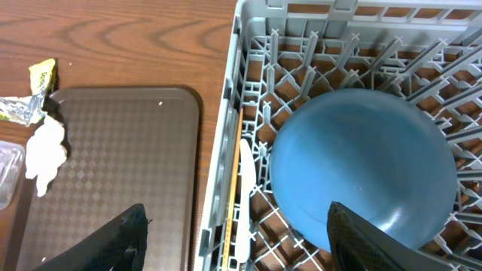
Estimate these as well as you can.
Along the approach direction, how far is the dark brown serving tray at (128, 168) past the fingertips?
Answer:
Approximately 10.7 in.
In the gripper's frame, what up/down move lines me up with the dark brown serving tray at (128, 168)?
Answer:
Move the gripper 5.8 in down.
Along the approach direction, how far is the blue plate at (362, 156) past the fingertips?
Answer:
Approximately 5.4 in.
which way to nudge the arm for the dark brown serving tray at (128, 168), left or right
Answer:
The answer is left.
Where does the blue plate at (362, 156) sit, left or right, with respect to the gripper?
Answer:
Right!
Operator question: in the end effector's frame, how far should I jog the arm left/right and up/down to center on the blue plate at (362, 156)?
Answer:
Move the gripper 4.8 in right and 1.9 in down.
